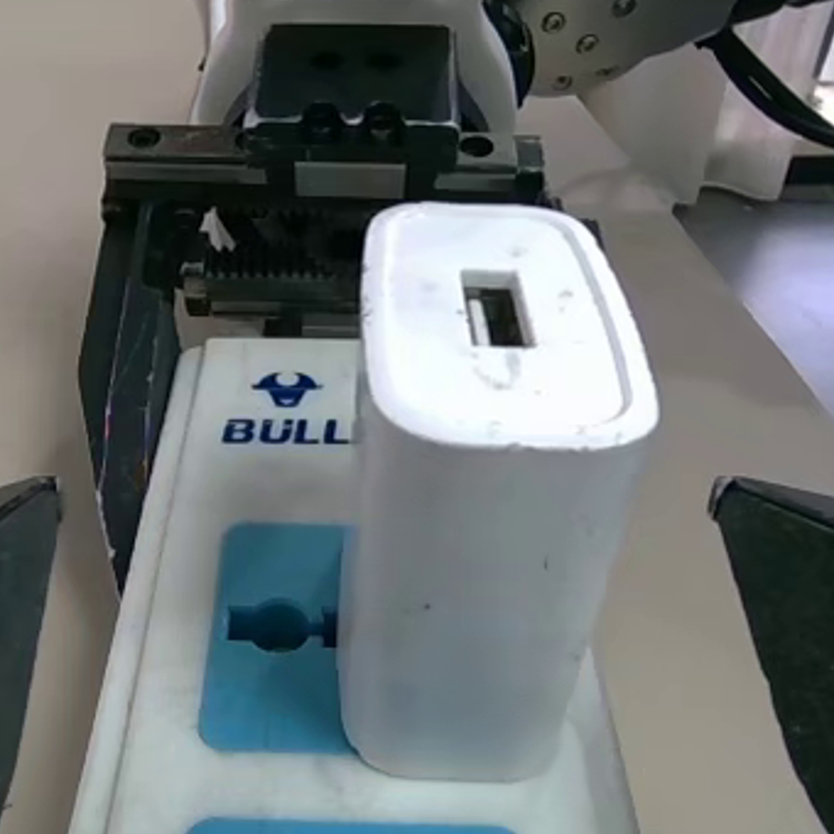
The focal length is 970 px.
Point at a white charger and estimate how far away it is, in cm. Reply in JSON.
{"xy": [506, 396], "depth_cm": 8.1}
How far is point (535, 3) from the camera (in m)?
0.230
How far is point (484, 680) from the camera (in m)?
0.094
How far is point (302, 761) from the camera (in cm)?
10.6
